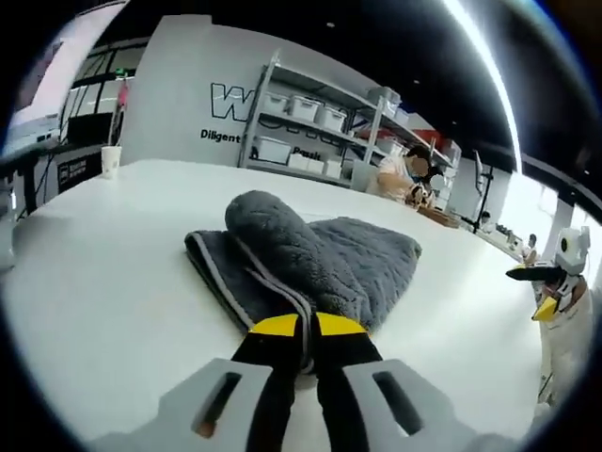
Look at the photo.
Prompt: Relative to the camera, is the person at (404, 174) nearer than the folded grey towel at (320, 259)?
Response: Nope.

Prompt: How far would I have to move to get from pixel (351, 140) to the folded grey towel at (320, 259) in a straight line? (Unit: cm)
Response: 250.5 centimetres.

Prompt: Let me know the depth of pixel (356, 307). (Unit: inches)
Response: 5.1 inches.

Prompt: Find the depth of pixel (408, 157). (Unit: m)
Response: 1.380 metres.

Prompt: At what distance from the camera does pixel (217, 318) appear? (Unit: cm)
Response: 13.1 centimetres.

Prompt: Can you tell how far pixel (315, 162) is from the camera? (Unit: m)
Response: 2.509 metres.

